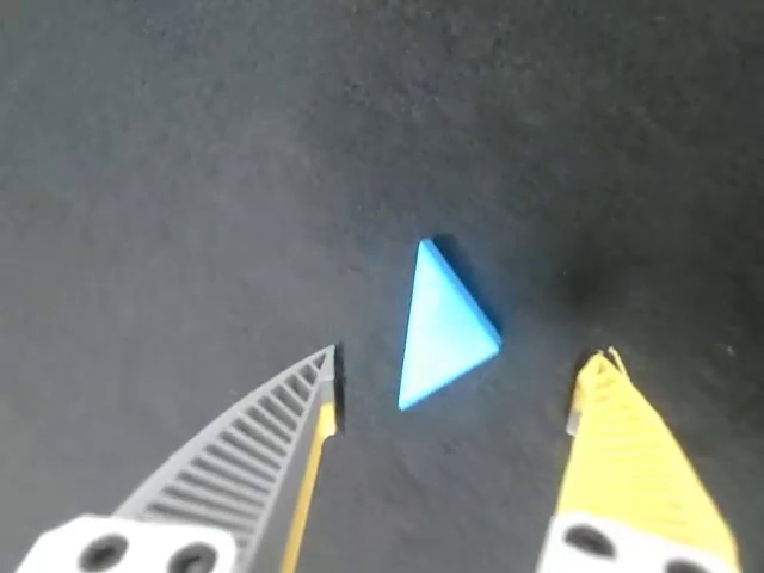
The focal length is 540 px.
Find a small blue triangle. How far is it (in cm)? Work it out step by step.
Position in the image: (442, 321)
Edge pixels: (409, 323), (500, 335)
Size in the image = sqrt((500 - 409)^2 + (335 - 323)^2) = 92 px
True size ≈ 2.4 cm
Depth = focal length * true size / size in the image = 540 * 2.4 / 92 = 14.1 cm
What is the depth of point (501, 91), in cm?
12.8
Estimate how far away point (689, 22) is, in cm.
11.3
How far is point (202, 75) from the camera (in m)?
0.157
